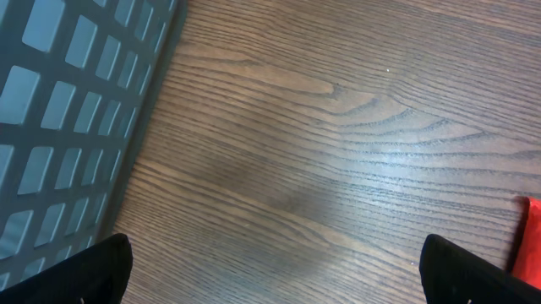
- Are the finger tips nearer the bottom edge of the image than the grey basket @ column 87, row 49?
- yes
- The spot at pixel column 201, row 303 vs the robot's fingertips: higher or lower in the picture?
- lower
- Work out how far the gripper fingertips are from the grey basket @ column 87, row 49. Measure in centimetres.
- around 15 centimetres
